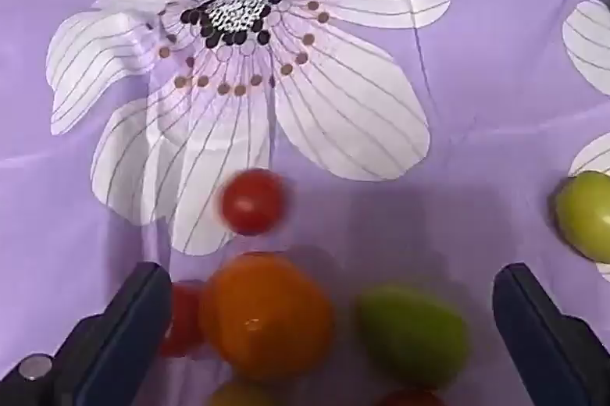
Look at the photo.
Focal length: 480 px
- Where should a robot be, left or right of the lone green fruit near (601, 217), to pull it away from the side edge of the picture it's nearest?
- left
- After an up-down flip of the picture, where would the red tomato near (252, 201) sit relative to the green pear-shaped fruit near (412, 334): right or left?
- left
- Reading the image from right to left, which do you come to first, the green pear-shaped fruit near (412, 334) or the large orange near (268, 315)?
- the green pear-shaped fruit
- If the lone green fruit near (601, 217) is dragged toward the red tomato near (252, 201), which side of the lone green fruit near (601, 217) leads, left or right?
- left
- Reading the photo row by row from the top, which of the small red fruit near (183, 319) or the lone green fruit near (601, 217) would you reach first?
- the lone green fruit
